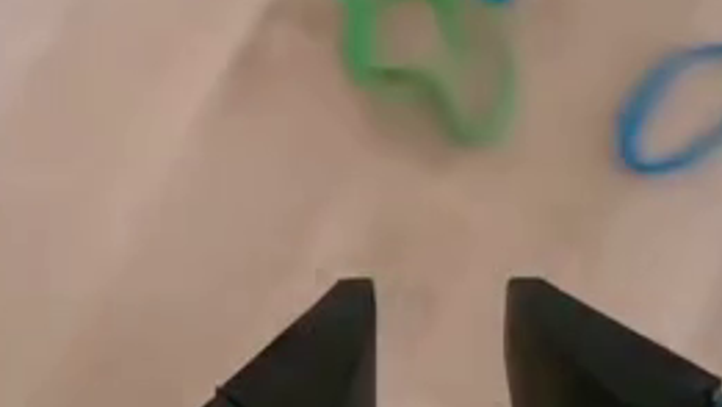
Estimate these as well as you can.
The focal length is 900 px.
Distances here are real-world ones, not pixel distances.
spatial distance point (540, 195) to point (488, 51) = 52mm.
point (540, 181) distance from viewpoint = 304mm.
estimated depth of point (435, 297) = 287mm.
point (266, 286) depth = 269mm.
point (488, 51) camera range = 303mm.
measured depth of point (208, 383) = 260mm.
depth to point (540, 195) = 304mm.
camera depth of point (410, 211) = 287mm.
